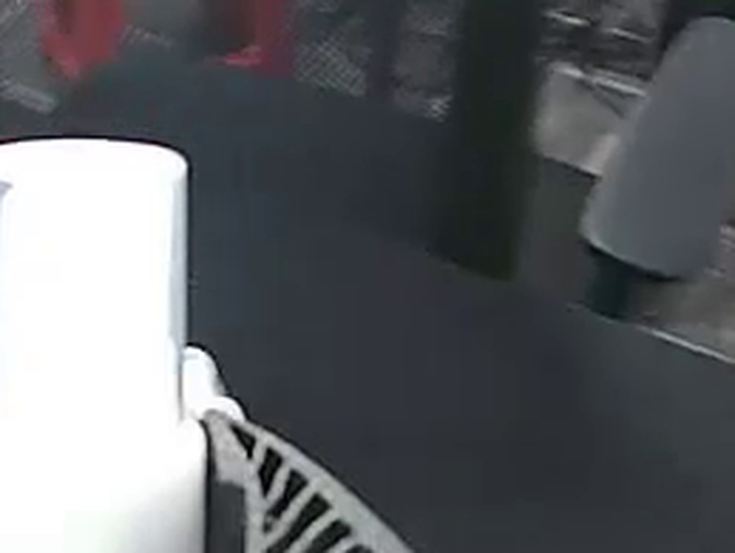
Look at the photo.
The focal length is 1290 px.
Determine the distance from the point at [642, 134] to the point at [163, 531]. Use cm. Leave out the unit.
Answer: 63.5
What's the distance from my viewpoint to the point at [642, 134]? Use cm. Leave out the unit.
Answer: 72.4
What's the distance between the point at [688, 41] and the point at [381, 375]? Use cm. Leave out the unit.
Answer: 38.2
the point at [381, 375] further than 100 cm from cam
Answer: No.
